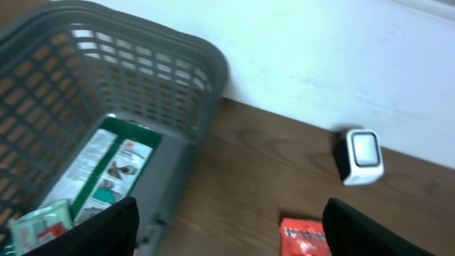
1. teleop check: sideways distance from claw to the grey basket located at [95, 62]?
Seen from the wrist camera, the grey basket located at [95, 62] is offset from the fingertips by 9.9 inches left.
2. how far forward along the gripper's pointing direction is the grey basket located at [95, 62] relative to the finger tips
The grey basket located at [95, 62] lies ahead of the gripper tips, along the gripper axis, by 14.5 inches.
